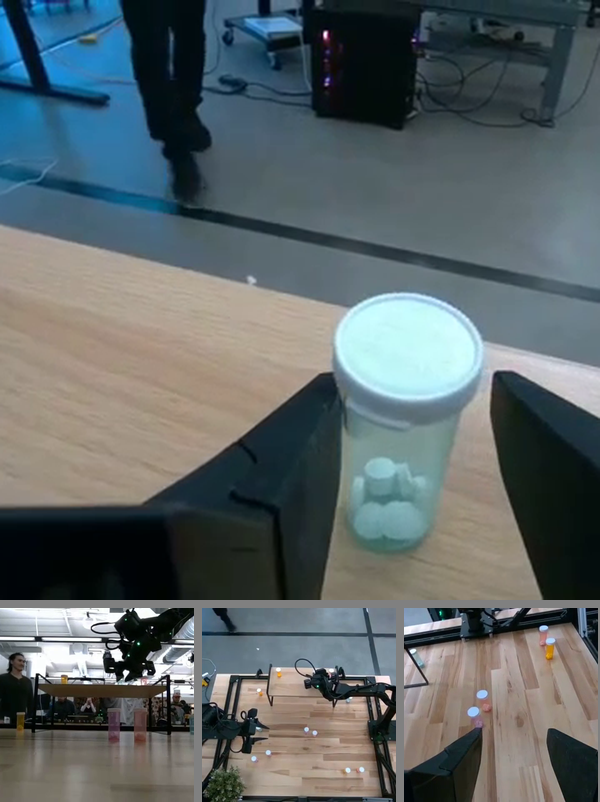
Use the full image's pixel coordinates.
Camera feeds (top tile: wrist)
To line the gripper up with the teal bottle @ (404, 435), it needs to move 5 mm to the left.
The z-distance from the camera to the teal bottle @ (404, 435) is 97 mm.
